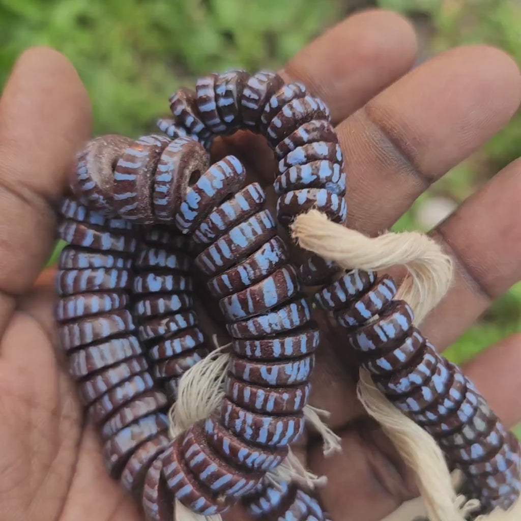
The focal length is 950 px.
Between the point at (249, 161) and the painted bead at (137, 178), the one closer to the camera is the painted bead at (137, 178).
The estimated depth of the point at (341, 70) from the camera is 19 cm.
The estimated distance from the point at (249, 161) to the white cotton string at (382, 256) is 4 cm.
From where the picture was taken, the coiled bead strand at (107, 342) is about 17 cm away.
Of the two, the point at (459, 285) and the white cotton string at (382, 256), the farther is the point at (459, 285).
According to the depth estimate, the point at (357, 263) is 16 cm from the camera.
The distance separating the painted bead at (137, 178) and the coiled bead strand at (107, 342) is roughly 3 cm.
